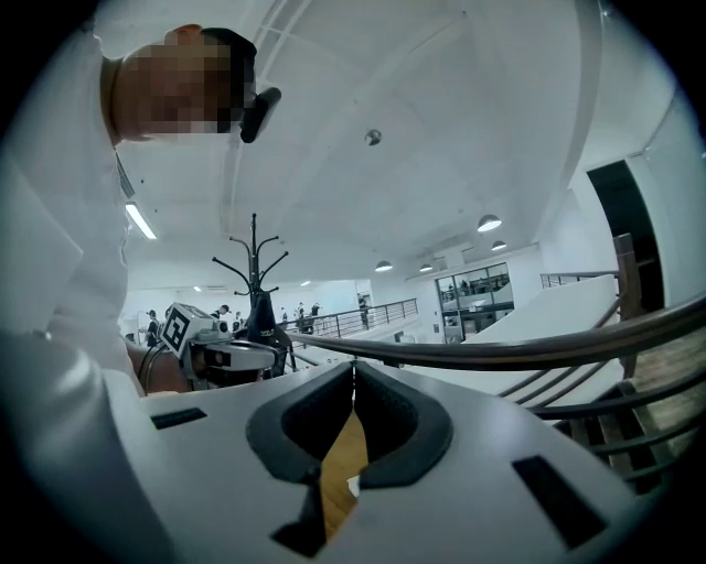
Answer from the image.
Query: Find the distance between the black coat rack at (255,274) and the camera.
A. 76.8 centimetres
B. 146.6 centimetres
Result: A. 76.8 centimetres
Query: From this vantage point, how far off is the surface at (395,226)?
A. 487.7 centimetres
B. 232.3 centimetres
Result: A. 487.7 centimetres
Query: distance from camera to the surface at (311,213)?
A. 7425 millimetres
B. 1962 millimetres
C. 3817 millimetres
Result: C. 3817 millimetres
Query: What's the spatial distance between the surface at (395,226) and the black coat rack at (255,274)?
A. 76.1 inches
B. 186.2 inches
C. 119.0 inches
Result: B. 186.2 inches
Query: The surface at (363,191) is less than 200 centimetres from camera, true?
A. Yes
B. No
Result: B. No
